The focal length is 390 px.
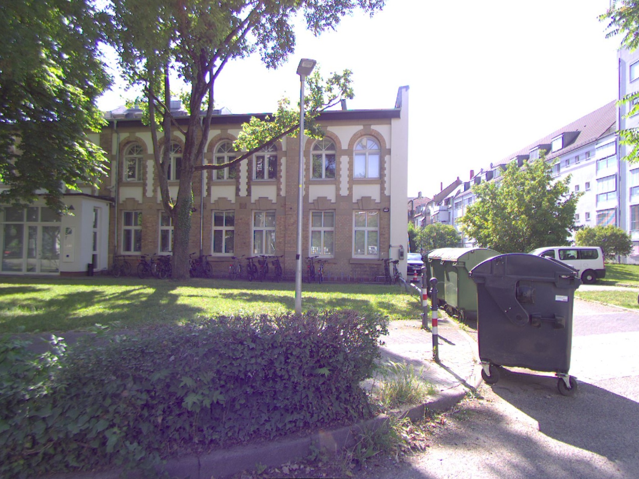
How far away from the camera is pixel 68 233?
18.1 metres

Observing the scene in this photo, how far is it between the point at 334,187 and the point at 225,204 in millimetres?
5493

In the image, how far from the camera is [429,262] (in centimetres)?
1027

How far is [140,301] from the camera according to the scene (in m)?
8.21

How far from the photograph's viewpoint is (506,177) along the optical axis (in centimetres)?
3157

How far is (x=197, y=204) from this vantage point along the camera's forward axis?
1955 cm

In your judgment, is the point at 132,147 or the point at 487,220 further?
the point at 487,220

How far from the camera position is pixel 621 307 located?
10044mm

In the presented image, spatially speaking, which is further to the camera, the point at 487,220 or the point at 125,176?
the point at 487,220

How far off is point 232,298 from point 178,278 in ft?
16.1

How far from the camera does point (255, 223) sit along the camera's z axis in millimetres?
19987

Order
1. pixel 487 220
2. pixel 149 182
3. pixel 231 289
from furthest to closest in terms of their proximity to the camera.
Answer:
pixel 487 220
pixel 149 182
pixel 231 289

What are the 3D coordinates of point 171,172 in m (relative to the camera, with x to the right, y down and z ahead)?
(-7.75, -3.38, 20.37)

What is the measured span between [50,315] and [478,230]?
30.4m

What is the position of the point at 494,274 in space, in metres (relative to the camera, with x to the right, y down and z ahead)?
(1.87, 0.36, 4.28)

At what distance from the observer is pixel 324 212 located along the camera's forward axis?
1963 centimetres

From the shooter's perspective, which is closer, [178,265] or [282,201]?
[178,265]

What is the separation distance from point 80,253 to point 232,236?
23.4 feet

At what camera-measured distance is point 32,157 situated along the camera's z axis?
12.5 metres

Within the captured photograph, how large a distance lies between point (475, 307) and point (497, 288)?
324 mm

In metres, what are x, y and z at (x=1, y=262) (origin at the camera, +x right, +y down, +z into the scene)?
(-17.18, 1.22, 20.73)

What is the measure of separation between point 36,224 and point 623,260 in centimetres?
3891

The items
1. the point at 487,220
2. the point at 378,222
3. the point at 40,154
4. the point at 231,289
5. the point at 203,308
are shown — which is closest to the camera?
the point at 203,308
